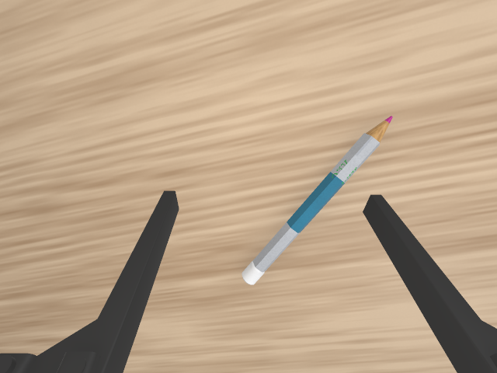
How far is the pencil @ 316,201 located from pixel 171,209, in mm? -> It comes to 68mm.
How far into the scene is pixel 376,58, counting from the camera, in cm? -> Close to 10.4cm.
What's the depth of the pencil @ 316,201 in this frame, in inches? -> Around 4.4in.
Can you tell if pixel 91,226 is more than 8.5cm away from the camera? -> Yes
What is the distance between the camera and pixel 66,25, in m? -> I'd estimate 0.115m.
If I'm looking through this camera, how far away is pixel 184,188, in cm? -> It's about 12.8cm away.
